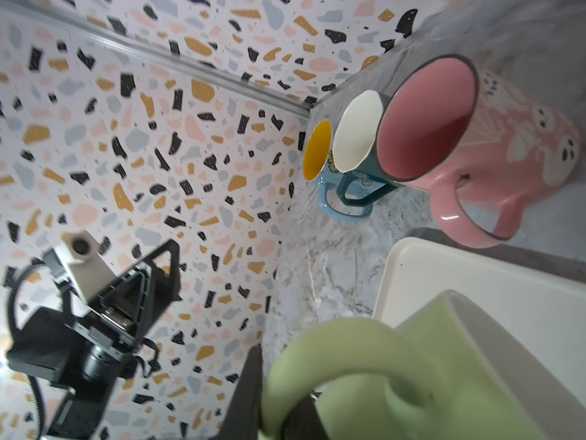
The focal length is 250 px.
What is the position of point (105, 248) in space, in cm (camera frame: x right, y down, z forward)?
(-51.7, 7.2, 63.1)

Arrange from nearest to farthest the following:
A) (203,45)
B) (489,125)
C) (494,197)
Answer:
(489,125), (494,197), (203,45)

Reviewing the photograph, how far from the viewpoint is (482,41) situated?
0.291 metres

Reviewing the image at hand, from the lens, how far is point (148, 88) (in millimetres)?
620

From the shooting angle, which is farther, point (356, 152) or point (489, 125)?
point (356, 152)

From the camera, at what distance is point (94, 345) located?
0.281 metres

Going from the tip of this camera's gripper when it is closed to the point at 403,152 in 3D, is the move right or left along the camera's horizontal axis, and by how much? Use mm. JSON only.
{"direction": "right", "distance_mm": 107}

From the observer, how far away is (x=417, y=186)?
0.635ft

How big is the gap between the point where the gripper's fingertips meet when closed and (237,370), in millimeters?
828

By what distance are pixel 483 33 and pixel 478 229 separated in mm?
254

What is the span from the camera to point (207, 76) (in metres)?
0.646

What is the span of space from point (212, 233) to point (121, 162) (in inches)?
11.88

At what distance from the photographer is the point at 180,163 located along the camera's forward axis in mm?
672

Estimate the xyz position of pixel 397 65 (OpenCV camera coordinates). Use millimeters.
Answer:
(164, -233, 411)

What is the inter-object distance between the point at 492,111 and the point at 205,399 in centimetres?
93.8

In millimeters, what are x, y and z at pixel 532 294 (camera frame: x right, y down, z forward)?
(184, 54, 211)

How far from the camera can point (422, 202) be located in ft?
1.056

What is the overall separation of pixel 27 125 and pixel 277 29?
63.6cm

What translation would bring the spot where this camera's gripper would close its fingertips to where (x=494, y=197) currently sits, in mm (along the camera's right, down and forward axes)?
(164, -66, 112)

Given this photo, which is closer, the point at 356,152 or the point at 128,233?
the point at 356,152

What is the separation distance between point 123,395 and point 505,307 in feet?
2.988

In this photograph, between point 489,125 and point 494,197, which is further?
point 494,197

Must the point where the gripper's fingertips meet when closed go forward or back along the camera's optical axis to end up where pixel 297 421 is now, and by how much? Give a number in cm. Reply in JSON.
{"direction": "back", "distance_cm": 3.3}

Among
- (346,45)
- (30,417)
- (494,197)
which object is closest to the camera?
(494,197)

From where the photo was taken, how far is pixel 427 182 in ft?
0.602

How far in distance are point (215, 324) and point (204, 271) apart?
16.3 centimetres

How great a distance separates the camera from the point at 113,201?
62.6 centimetres
